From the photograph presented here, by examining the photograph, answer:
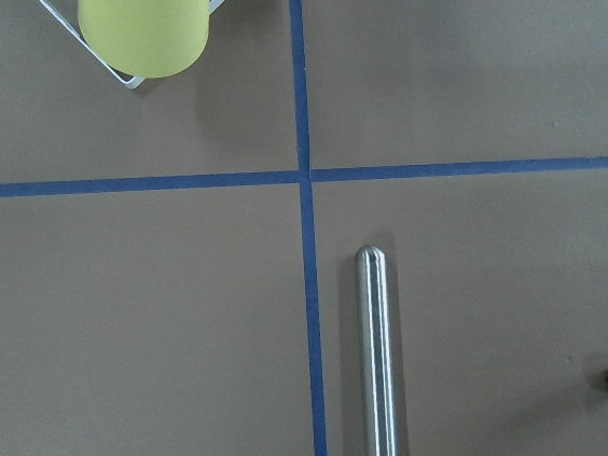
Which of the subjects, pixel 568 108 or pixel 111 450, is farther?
pixel 568 108

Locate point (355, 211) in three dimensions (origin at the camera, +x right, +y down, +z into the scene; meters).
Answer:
(0.040, -0.013, 0.393)

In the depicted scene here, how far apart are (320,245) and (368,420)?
138 millimetres

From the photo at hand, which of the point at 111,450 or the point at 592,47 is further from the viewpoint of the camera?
the point at 592,47

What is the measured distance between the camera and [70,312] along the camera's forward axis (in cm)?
37.3

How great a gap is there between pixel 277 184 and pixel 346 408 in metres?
0.18

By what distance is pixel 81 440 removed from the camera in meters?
0.37

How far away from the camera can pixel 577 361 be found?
0.41 meters

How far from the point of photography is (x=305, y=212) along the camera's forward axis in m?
0.39

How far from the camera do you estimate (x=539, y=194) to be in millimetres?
407

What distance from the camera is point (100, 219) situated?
376 millimetres

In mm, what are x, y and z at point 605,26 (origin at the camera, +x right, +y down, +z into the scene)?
(250, -167, 414)

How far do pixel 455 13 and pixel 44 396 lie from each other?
0.43m

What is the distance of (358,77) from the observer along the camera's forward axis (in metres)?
0.40

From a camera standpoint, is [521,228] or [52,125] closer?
[52,125]

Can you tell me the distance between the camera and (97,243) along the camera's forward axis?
14.78 inches

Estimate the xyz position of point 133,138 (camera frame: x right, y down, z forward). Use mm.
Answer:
(-129, -68, 379)

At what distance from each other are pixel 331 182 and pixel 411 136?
0.243 feet

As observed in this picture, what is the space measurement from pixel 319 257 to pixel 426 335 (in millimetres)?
105

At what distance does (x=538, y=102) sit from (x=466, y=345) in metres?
0.20

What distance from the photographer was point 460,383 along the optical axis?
0.40 meters
